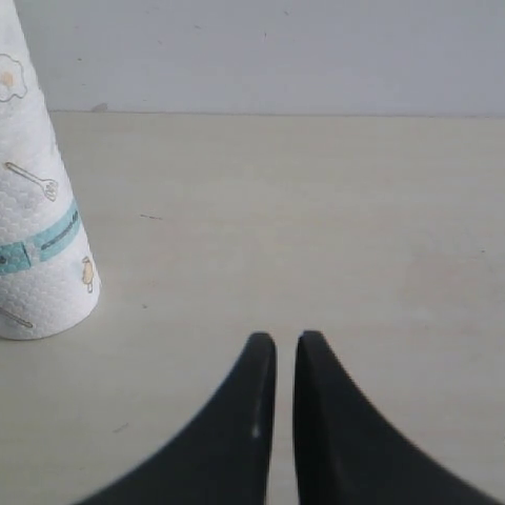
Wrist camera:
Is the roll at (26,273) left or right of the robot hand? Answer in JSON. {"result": "left"}
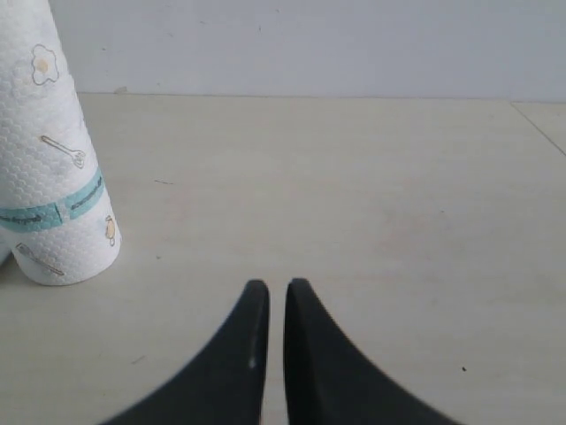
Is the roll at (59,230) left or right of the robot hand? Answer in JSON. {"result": "left"}
